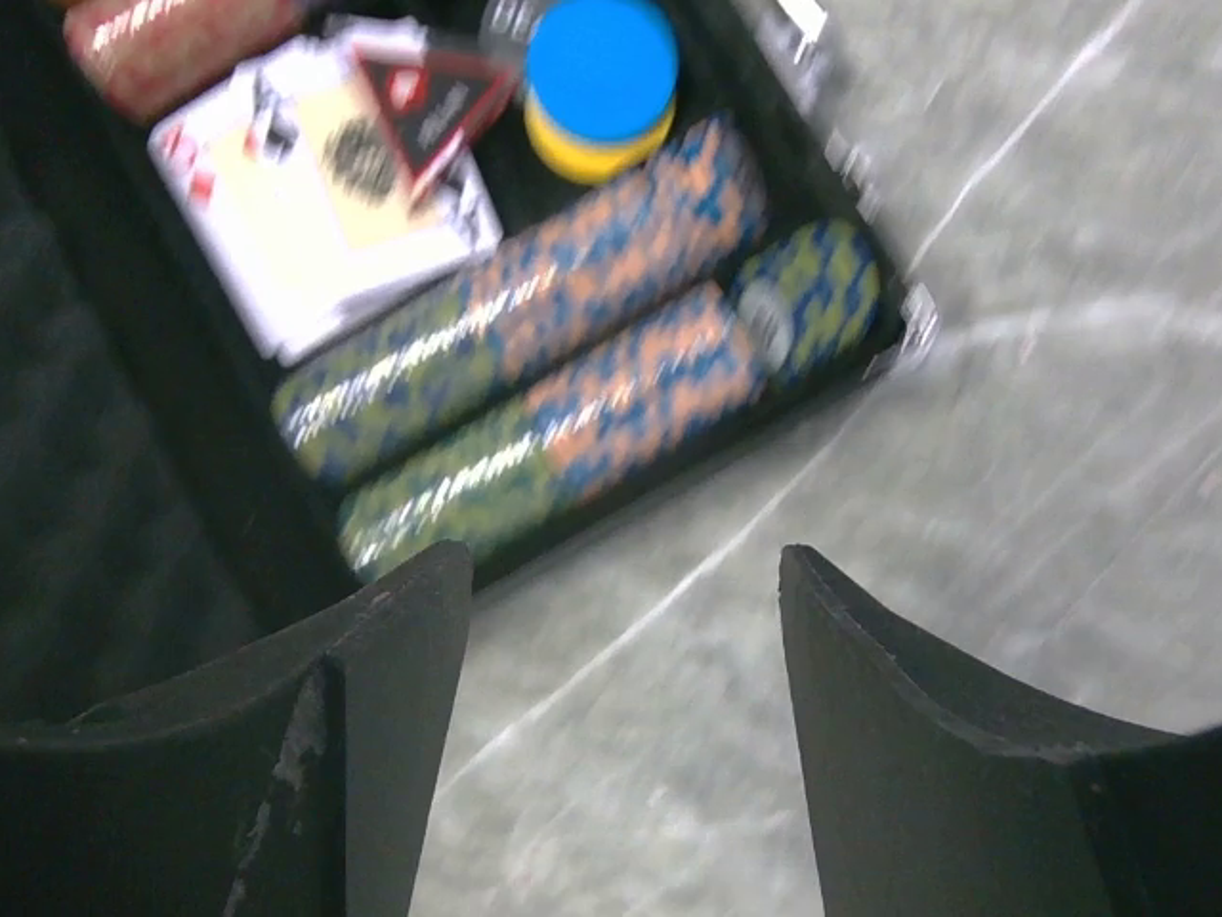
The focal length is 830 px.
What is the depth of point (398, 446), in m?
0.260
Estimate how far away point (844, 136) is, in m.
0.294
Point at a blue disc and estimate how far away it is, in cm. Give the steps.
Pixel: (600, 63)
Edges: (526, 72), (676, 72)
Apparent span = 676 - 526 = 150 px
True span ~ 5.0 cm
Depth = focal length * true span / apparent span = 830 * 5.0 / 150 = 27.7 cm
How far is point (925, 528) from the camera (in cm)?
28.7
